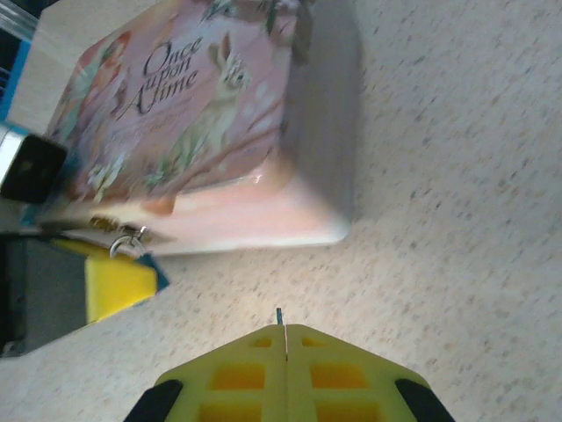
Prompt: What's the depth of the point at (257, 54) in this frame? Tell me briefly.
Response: Relative to the camera, the point at (257, 54) sits at a depth of 162 millimetres.

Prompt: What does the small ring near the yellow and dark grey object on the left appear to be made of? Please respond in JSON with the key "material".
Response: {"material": "metal"}

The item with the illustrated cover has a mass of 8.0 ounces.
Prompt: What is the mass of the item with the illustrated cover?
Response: 8.0 ounces

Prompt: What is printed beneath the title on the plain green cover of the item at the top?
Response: The cover is not plain green; it is pinkish and illustrated.

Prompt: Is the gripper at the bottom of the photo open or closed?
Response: It is closed.

